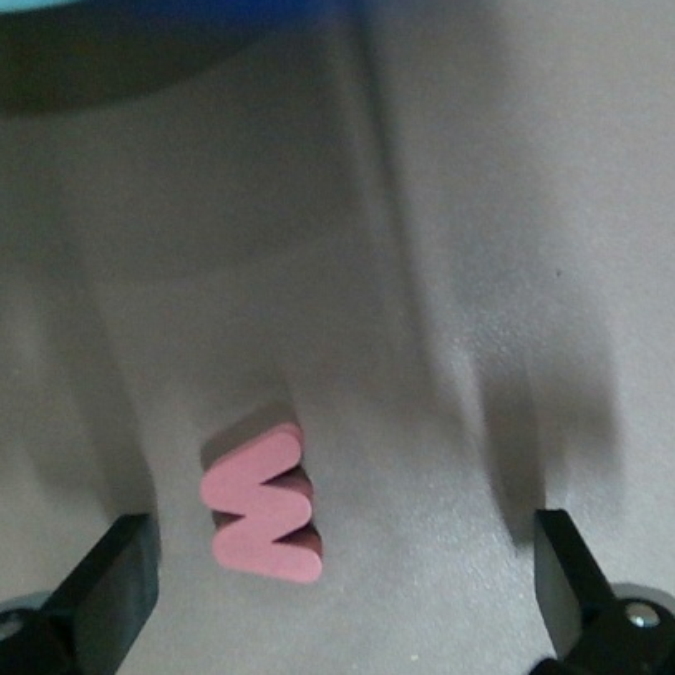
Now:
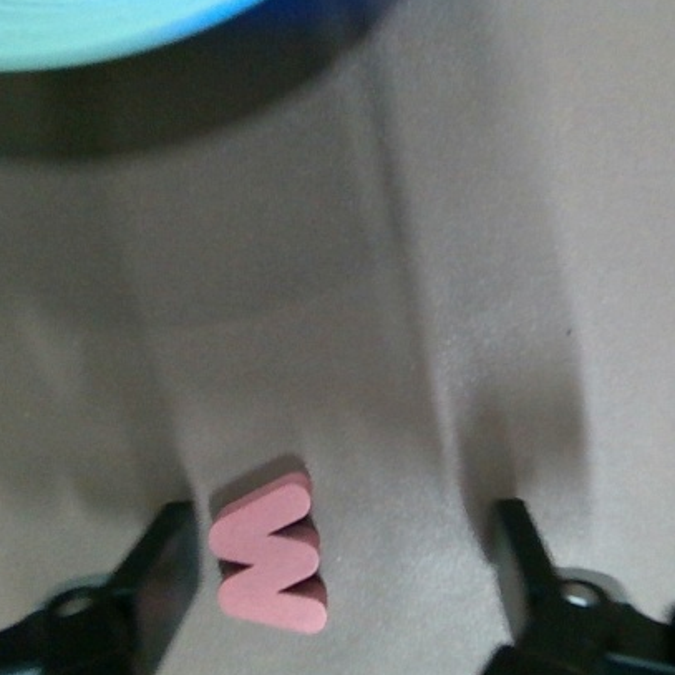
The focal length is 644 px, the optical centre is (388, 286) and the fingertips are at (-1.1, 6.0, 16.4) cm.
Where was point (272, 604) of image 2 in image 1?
[267, 554]
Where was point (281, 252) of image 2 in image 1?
[263, 201]
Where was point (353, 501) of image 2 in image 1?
[346, 452]
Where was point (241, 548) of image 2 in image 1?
[233, 498]
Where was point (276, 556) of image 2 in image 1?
[268, 506]
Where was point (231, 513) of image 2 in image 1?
[222, 464]
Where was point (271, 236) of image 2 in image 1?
[253, 184]
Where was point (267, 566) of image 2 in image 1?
[260, 516]
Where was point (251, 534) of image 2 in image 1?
[242, 485]
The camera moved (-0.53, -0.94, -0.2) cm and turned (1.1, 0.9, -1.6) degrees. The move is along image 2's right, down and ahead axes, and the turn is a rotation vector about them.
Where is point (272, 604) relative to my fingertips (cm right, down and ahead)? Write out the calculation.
Match in image 1: (267, 554)
Lens distortion: small
Corrected for the turn = (267, 554) rotated by (-1.1, -0.9, 1.6) degrees = (248, 566)
Parallax in y = 566 − 604 = -38 px
Pixels from centre = 566 − 286 = 280 px
Depth = (focal length × move down − pixels from centre × move ahead) / parallax = (644 × (-0.94) − 280 × (-0.2)) / (-38) = (-605.36 − (-56)) / (-38) = -549.36 / (-38) = 14.5 cm
Right of the camera = (x − centre x) × depth / focal length = (272 − 388) × 14.5 / 644 = -2.6 cm
Down from the camera = (y − centre y) × depth / focal length = (604 − 286) × 14.5 / 644 = 7.2 cm
From the fingertips = (right, down, depth) − fingertips = (-2.6, 7.2, 14.5) − (-1.1, 6.0, 16.4) = (-1.5, 1.2, -1.9) cm
Would the fingertips close on that exact spot? yes
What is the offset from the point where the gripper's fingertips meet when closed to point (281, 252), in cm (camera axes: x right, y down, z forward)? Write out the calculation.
Match in image 1: (263, 201)
Lens distortion: small
Corrected for the turn = (263, 201) rotated by (-1.1, -0.9, 1.6) degrees = (255, 210)
Parallax in y = 210 − 252 = -42 px
Pixels from centre = 210 − 286 = -76 px
Depth = (focal length × move down − pixels from centre × move ahead) / parallax = (644 × (-0.94) − (-76) × (-0.2)) / (-42) = (-605.36 − 15.2) / (-42) = -620.56 / (-42) = 14.8 cm
Right of the camera = (x − centre x) × depth / focal length = (281 − 388) × 14.8 / 644 = -2.5 cm
Down from the camera = (y − centre y) × depth / focal length = (252 − 286) × 14.8 / 644 = -0.8 cm
From the fingertips = (right, down, depth) − fingertips = (-2.5, -0.8, 14.8) − (-1.1, 6.0, 16.4) = (-1.4, -6.8, -1.6) cm
Would the fingertips close on that exact spot? no
